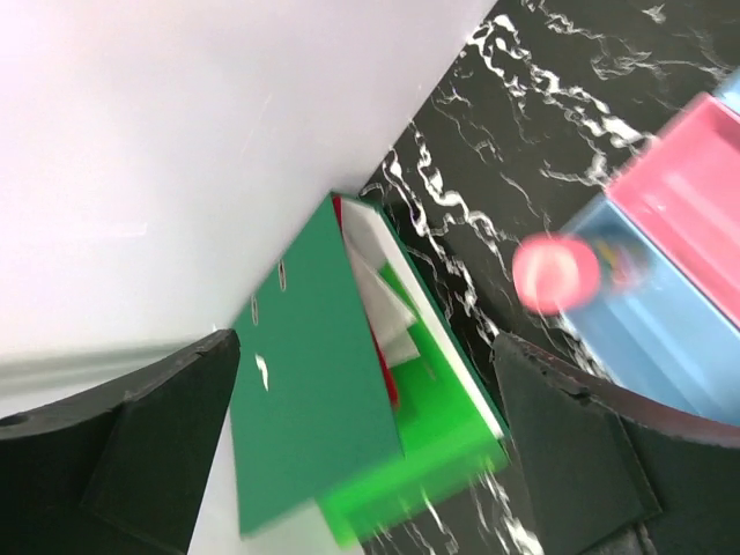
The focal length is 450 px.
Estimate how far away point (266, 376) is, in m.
0.532
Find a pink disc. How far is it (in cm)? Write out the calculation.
Position in the image: (555, 273)
Opposite edges: (514, 278), (599, 269)
Size in the image = √((599 − 514)² + (278 − 269)²) = 85 px
Actual size ≈ 4.9 cm
Depth = focal length × actual size ÷ size in the image = 450 × 4.9 ÷ 85 = 25.9 cm
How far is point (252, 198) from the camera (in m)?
0.476
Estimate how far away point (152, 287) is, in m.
0.513
